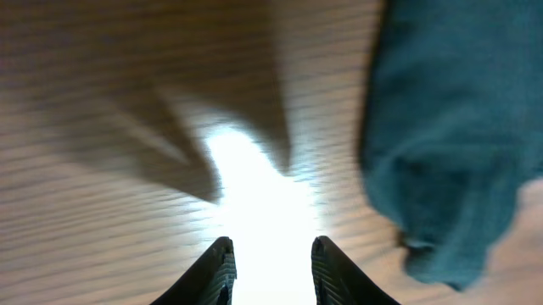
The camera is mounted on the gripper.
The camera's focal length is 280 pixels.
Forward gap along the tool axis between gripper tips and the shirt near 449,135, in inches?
about 1.1 inches
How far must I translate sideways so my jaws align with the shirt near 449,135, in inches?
2.7 inches right
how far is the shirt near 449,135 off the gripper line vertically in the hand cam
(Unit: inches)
1.2 inches up
